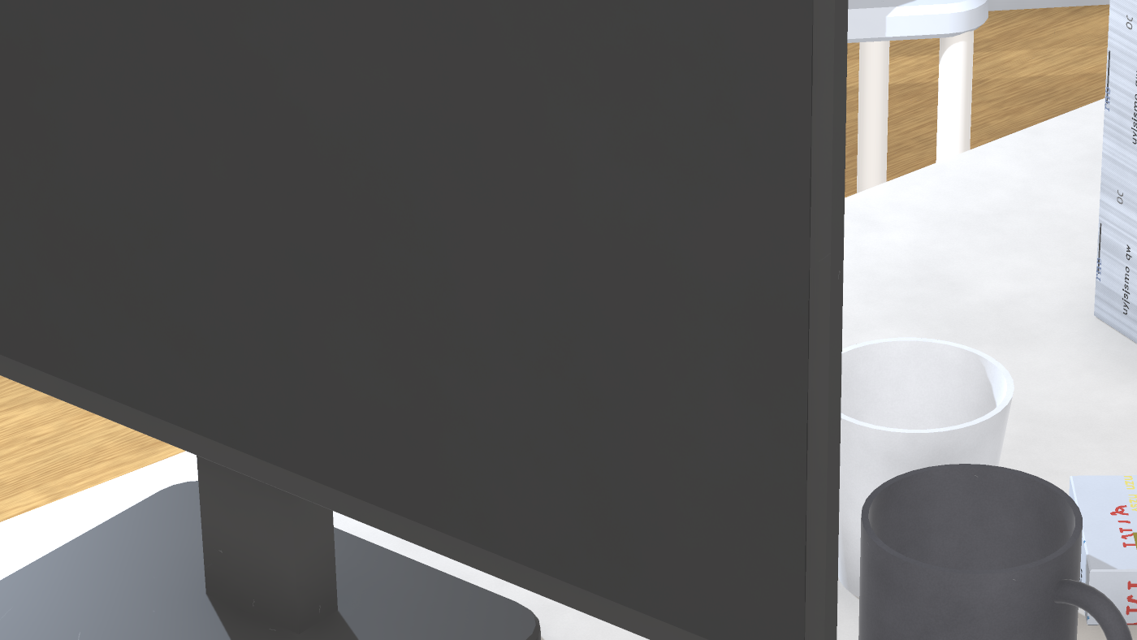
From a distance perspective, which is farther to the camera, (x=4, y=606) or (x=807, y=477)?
(x=4, y=606)

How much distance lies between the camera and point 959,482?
163.0 centimetres

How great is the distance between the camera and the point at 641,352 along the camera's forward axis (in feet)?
4.787

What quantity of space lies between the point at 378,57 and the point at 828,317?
0.218 meters

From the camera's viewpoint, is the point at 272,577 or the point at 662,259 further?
the point at 272,577

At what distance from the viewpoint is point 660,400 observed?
1462mm

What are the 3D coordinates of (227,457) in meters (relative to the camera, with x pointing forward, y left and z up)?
(1.641, 0.144, -0.058)

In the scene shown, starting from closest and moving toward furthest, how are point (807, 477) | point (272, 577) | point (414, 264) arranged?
point (807, 477) → point (414, 264) → point (272, 577)

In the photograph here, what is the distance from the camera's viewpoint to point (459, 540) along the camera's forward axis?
5.136 feet

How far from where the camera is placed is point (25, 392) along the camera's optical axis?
3.596 meters

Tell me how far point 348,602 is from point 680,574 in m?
0.247

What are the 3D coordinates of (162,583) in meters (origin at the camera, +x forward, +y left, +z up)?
(1.709, 0.178, -0.116)

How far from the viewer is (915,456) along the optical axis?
1651mm

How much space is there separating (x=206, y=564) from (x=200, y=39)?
0.259m

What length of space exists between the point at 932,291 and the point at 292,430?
1.564 ft

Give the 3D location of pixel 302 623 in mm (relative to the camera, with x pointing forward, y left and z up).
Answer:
(1669, 114, -130)

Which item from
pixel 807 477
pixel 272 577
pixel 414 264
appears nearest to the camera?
pixel 807 477

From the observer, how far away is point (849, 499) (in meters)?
1.680

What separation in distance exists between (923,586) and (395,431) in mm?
221

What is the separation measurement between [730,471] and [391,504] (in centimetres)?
18.8

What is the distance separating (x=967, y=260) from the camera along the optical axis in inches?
78.90

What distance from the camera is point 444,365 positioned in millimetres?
1532
